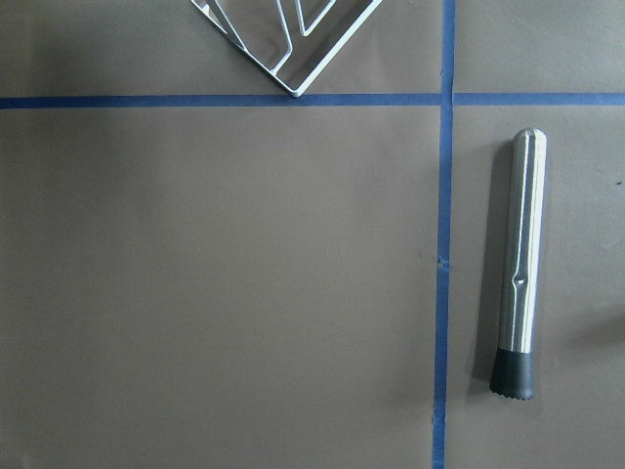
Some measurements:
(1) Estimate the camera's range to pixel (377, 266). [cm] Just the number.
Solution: 37.9
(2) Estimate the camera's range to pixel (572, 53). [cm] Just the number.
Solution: 36.3
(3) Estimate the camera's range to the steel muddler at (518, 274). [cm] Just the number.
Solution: 35.2
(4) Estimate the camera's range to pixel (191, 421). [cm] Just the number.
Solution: 39.4
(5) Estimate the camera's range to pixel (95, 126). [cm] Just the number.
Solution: 39.5
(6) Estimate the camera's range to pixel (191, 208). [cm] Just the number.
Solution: 39.0
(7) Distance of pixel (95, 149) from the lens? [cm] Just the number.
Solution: 39.6
